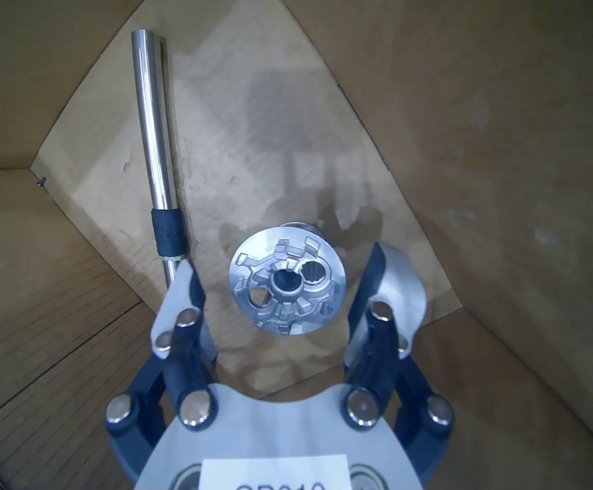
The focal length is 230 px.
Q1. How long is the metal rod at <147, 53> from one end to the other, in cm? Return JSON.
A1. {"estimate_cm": 10.4}

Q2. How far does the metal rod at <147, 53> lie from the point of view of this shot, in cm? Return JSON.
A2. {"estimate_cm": 12.0}

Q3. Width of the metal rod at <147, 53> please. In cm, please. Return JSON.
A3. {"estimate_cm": 1.5}

